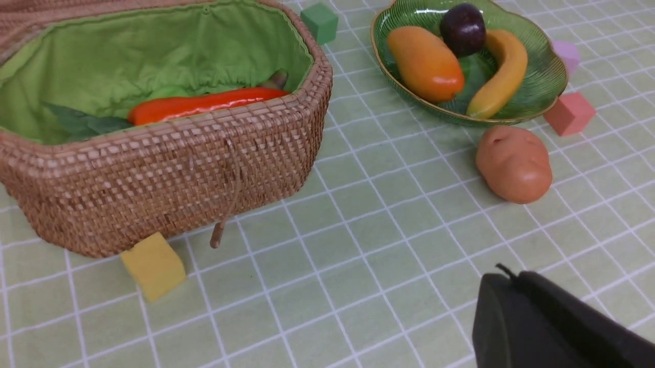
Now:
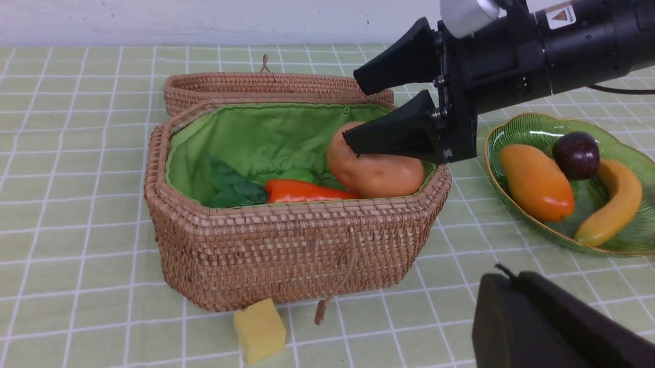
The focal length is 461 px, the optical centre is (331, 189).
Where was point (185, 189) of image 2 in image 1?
[28, 130]
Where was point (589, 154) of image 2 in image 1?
[474, 26]
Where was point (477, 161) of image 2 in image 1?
[367, 52]
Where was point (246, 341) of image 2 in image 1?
[139, 280]
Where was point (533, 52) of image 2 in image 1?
moved
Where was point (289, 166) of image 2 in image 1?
[157, 86]
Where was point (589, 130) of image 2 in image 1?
[473, 1]
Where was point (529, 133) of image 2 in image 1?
[416, 13]
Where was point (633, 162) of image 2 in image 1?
[517, 29]
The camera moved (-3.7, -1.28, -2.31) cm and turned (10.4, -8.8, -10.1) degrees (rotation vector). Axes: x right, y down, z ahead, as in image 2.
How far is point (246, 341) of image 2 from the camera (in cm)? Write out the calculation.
Match in image 1: (139, 280)
Lens distortion: small
With the camera's turn undone = (139, 280) rotated by (-10.4, 8.8, 10.1) degrees = (191, 334)
Shift in x = 191 - 246 = -55 px
Pixels from centre = 191 - 331 = -140 px
Depth = (focal length * move right - pixels from centre * move ahead) / shift = (461 * (-3.7) - (-140) * (-2.31)) / (-55) = (-1705.7 - 323.4) / (-55) = -2029.1 / (-55) = 36.9 cm
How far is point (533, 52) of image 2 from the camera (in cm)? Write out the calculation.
Match in image 1: it moved, so can't triangulate
Depth ≈ 29.0 cm
